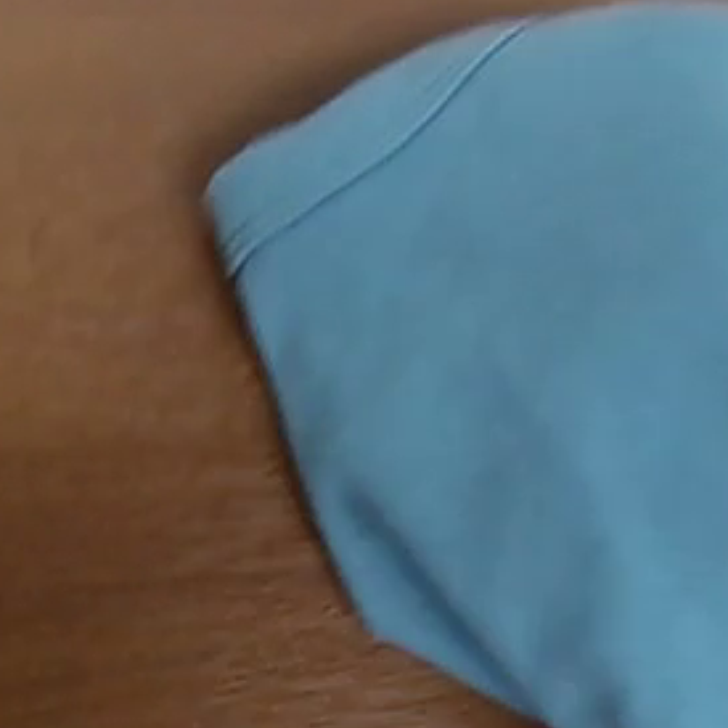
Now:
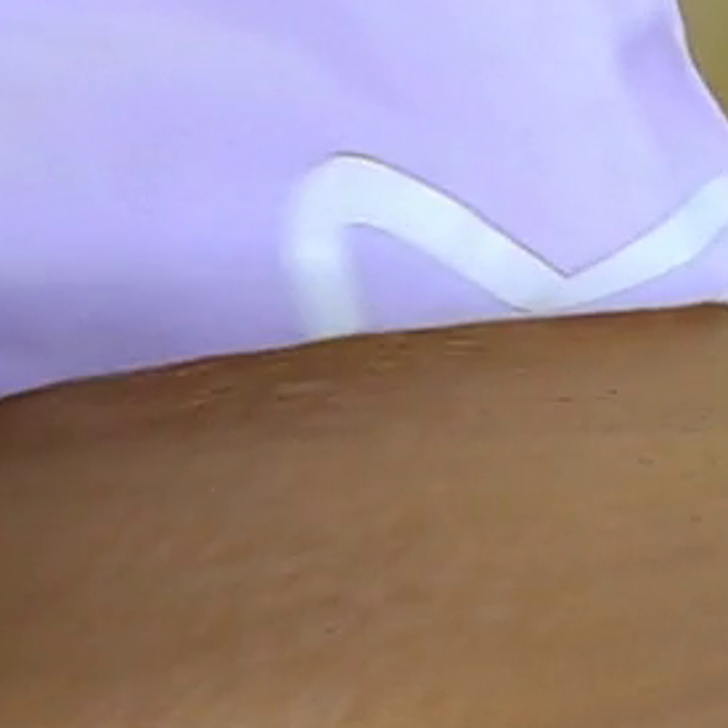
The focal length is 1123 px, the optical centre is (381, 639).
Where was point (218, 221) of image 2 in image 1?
out of view
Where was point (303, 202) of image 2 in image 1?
out of view
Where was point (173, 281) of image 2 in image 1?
out of view
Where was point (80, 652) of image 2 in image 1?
out of view
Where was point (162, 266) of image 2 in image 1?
out of view
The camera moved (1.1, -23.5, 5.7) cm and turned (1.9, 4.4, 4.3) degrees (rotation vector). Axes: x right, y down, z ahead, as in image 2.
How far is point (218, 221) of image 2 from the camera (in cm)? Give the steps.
In image 1: out of view, so can't triangulate
Depth ≈ 17.6 cm
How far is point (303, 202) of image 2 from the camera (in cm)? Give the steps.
In image 1: out of view, so can't triangulate
Depth ≈ 18.2 cm
